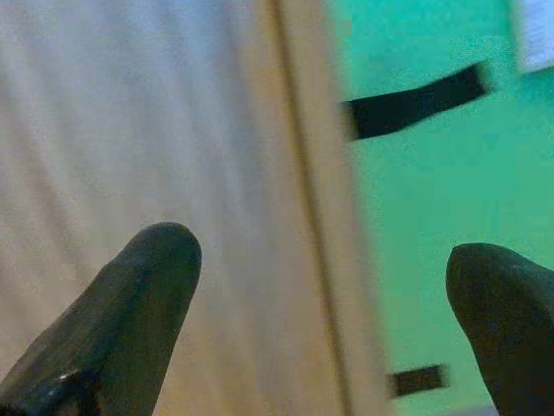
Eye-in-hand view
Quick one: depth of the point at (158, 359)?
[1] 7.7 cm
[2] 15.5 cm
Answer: 1
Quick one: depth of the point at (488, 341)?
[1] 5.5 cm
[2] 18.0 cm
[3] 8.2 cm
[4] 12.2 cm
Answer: 3
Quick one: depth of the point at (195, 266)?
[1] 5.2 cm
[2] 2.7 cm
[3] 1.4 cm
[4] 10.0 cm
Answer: 4
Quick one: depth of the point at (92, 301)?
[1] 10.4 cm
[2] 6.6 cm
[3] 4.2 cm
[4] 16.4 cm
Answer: 2
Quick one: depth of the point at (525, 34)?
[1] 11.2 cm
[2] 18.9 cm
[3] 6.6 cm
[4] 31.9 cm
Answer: 2
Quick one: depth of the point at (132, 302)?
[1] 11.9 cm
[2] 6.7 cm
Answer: 2
